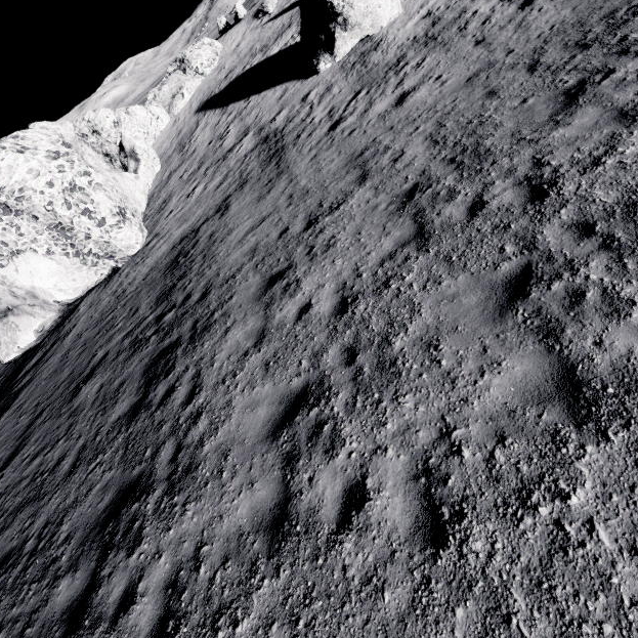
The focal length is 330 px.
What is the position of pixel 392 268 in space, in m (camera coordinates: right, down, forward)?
(1.51, -1.03, 6.75)

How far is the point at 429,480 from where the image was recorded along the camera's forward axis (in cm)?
396

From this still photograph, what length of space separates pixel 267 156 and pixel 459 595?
17.5 metres

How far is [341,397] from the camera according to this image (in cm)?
539

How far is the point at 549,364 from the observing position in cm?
411

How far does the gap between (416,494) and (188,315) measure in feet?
28.3

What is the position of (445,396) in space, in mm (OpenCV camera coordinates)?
(1744, 1071, 4510)

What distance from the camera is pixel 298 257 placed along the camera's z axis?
9.03 metres

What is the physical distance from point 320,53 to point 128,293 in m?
17.7

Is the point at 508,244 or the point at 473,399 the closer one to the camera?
the point at 473,399

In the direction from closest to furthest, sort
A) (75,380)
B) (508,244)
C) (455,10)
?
(508,244), (75,380), (455,10)

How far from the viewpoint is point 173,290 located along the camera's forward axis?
12480 mm

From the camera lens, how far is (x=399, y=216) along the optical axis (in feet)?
25.6

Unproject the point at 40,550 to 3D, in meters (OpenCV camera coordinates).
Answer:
(-6.05, 5.03, 7.02)

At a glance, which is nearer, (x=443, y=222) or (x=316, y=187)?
(x=443, y=222)

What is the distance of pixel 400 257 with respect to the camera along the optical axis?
6.84m

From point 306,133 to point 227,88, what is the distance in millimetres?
17951

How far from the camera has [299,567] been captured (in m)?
4.10

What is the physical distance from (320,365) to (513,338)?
3.14 m

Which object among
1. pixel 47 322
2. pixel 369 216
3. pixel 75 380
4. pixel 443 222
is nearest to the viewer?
pixel 443 222

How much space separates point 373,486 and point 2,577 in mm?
8974

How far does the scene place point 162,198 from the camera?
77.1ft

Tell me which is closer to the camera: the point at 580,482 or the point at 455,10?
the point at 580,482
